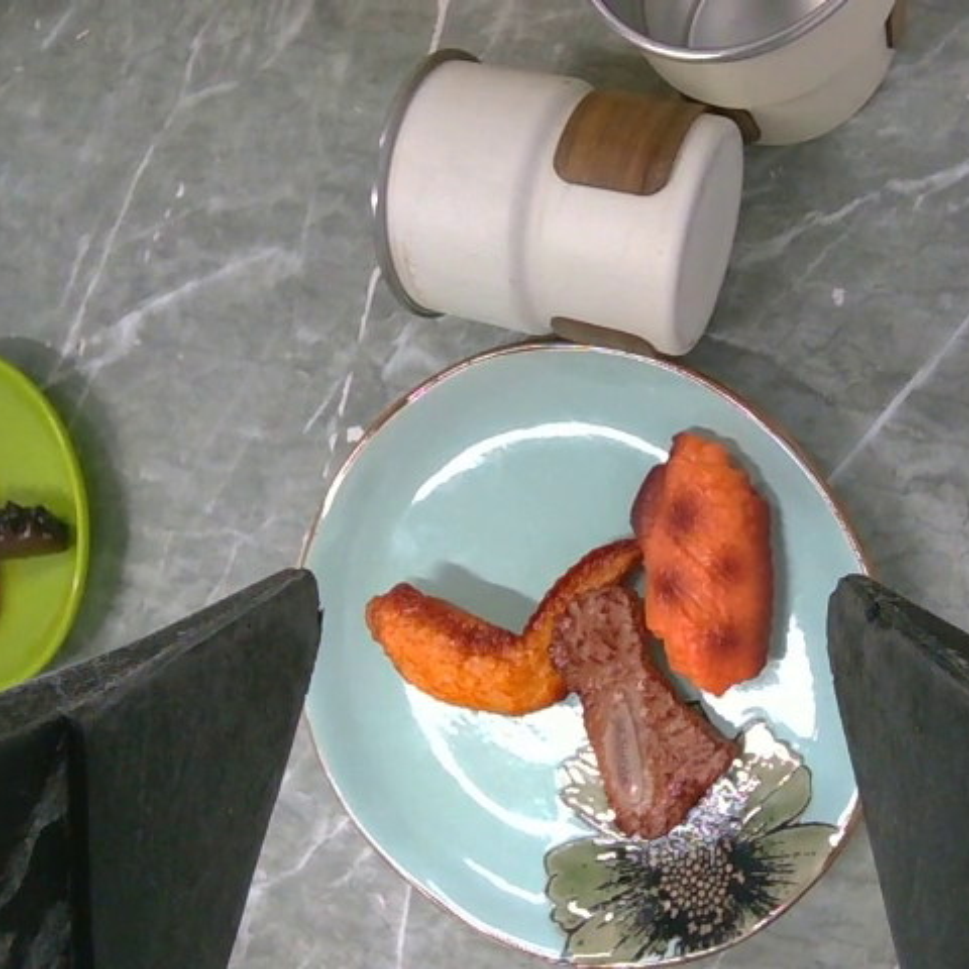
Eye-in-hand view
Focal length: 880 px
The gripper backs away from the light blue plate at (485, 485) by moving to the right.
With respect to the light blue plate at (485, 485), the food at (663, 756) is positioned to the right in the frame.
